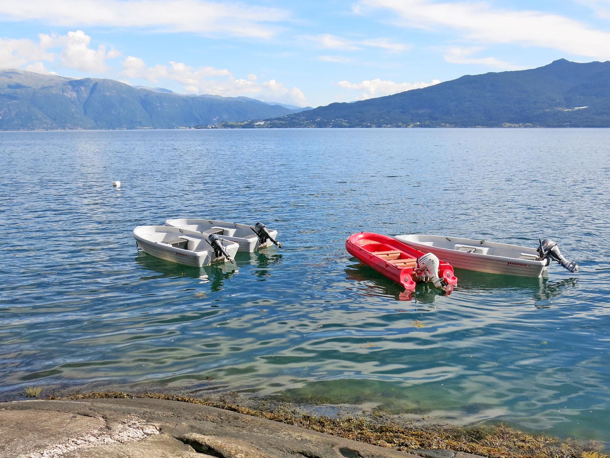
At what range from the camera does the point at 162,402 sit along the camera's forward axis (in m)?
9.69

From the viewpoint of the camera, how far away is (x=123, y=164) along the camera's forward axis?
71.5 m

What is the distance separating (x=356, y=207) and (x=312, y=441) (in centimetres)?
2698

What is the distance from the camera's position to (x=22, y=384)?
10943mm

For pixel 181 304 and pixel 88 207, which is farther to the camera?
pixel 88 207

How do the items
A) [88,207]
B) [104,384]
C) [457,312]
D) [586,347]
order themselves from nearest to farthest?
[104,384] < [586,347] < [457,312] < [88,207]

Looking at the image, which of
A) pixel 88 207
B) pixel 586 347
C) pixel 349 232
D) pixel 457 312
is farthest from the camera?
pixel 88 207

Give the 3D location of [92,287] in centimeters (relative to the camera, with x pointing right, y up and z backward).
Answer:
(-803, -222, -1769)

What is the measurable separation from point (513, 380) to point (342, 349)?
434cm

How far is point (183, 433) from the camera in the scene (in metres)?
7.87

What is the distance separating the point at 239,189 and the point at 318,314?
97.0ft

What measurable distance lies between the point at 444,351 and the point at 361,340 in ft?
7.50

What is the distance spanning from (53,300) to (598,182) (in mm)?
48841

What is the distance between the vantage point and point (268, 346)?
1307 cm

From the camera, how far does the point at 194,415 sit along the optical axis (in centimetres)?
890

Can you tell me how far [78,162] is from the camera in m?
76.3

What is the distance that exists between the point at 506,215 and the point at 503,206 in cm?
324

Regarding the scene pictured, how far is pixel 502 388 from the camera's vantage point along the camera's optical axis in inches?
429

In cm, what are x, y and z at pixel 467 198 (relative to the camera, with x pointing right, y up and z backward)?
(1314, 243, -3787)

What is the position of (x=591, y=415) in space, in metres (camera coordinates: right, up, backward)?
(6.06, -3.94, -9.85)

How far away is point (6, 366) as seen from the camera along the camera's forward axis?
39.0 ft

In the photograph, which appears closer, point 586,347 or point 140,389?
point 140,389

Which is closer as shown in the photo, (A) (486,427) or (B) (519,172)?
(A) (486,427)
